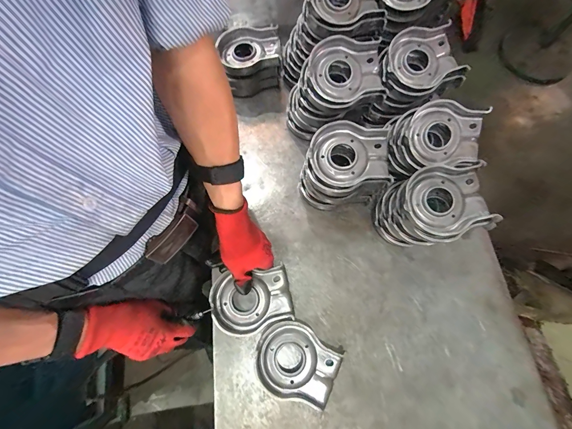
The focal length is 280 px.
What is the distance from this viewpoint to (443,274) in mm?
480

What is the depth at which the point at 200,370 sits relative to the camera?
108.9 cm

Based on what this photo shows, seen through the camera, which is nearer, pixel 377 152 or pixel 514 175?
pixel 377 152

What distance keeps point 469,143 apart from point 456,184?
86 mm

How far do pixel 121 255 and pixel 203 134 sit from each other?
166 millimetres

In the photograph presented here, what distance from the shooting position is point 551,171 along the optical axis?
1.356 m

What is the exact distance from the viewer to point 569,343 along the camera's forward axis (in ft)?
1.422

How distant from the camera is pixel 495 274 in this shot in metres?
0.482

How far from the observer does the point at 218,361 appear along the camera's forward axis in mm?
420

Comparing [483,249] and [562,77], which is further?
[562,77]

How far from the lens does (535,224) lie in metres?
1.288

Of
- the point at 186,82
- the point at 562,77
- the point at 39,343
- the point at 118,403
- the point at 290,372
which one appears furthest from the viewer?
the point at 562,77

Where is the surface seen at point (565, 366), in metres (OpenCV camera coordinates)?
(0.449, 0.244, 0.443)

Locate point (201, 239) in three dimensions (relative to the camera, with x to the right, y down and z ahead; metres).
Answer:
(-0.136, 0.040, 0.445)

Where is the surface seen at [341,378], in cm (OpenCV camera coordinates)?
(8.4, 25.0, 41.9)

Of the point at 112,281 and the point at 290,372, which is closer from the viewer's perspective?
the point at 112,281

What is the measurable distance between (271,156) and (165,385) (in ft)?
3.353

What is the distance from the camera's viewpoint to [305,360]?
0.416 meters

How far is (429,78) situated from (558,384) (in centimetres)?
55.0

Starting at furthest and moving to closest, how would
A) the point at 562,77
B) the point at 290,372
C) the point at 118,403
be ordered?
the point at 562,77, the point at 118,403, the point at 290,372

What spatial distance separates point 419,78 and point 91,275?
0.556 meters

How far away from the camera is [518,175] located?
55.10 inches

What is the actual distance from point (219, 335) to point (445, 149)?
1.518 feet
